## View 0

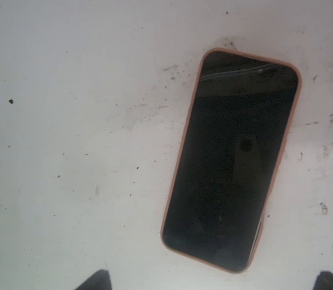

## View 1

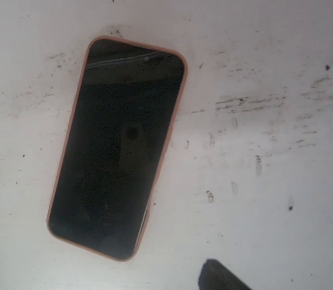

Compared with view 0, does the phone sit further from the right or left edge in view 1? Right.
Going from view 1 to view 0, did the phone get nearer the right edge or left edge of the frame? Right edge.
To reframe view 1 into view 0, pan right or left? Left.
